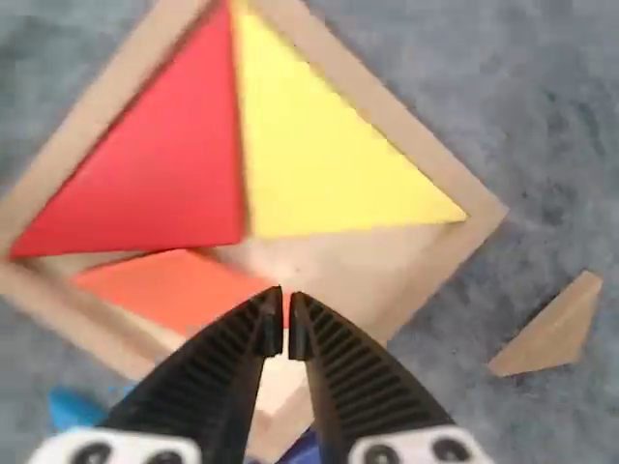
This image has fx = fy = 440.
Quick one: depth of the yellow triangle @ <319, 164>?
That's 14.0 cm.

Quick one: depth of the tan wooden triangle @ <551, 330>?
That's 16.9 cm.

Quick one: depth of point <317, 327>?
That's 11.1 cm.

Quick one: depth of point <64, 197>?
That's 13.3 cm.

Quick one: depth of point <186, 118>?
That's 13.0 cm.

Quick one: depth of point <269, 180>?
That's 14.0 cm.

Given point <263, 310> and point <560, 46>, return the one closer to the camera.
Point <263, 310> is closest.

